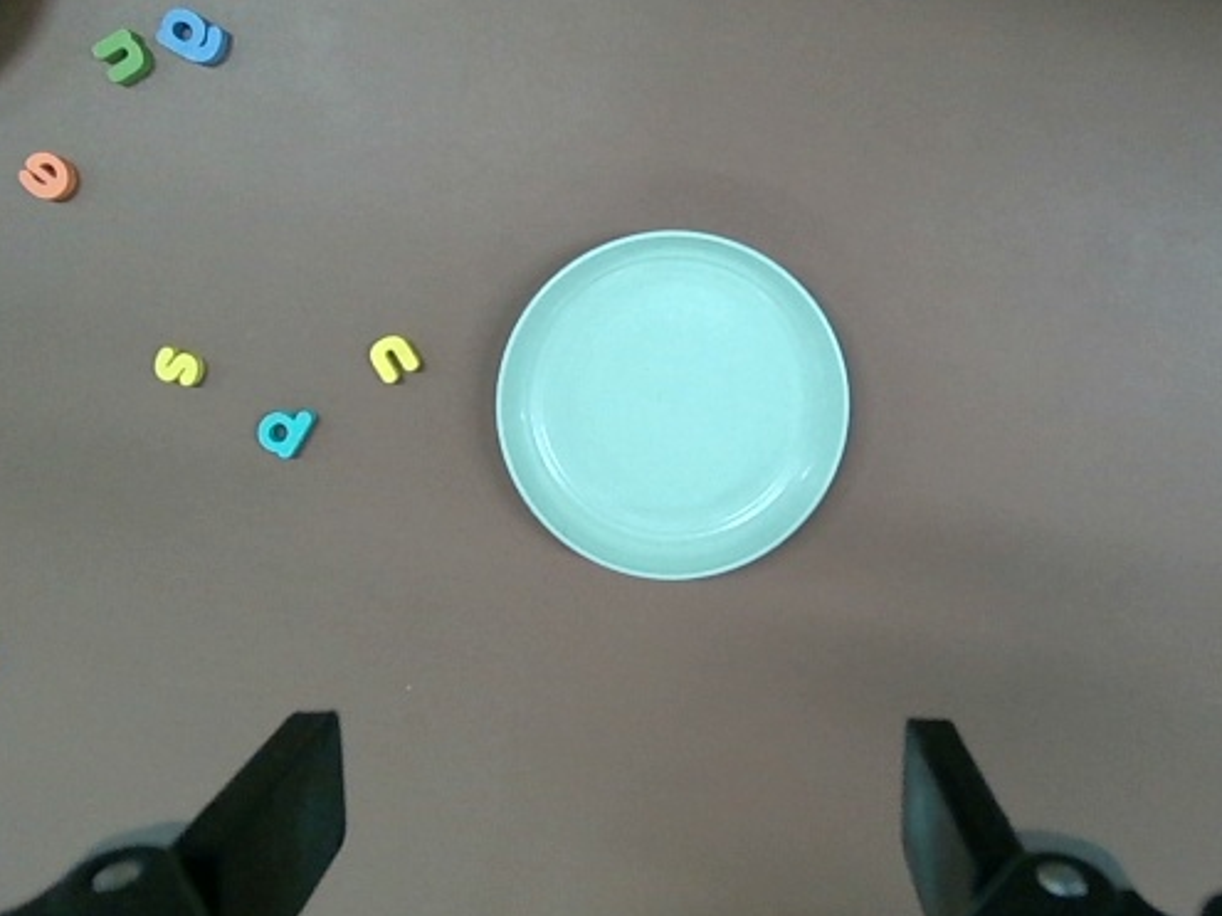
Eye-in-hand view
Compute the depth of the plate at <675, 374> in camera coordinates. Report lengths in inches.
21.9 inches

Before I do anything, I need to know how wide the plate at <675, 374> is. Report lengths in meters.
0.199 meters

